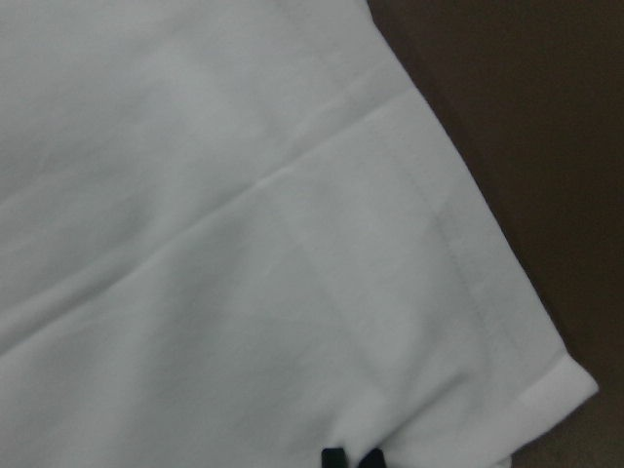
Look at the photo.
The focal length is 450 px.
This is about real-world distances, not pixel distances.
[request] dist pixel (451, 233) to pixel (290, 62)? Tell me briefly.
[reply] Close to 3.3 inches.
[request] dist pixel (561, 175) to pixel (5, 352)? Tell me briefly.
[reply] Close to 8.0 inches.
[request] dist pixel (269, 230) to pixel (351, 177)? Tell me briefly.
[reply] Close to 1.4 inches.
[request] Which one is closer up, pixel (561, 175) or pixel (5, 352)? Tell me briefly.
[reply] Going with pixel (5, 352).
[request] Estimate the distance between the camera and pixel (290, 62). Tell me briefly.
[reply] That's 6.3 inches.
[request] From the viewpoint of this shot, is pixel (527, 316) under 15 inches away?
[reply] Yes
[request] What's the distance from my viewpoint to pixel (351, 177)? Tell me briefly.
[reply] Pixel (351, 177) sits about 6.3 inches away.
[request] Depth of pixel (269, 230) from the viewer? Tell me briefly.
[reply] 6.0 inches or so.
